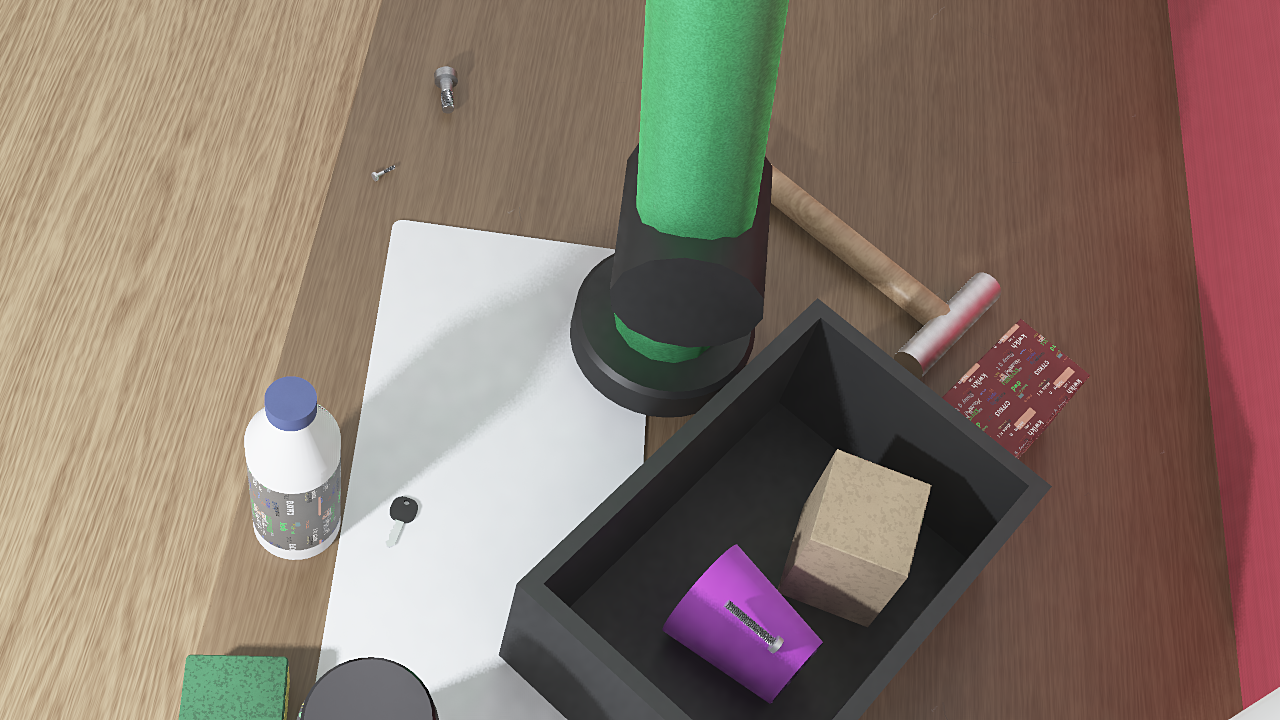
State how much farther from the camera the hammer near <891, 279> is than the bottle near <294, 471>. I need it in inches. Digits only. 11.0
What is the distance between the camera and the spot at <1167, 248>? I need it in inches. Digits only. 50.5
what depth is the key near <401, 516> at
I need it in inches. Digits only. 40.6
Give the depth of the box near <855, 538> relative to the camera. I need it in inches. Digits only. 38.6
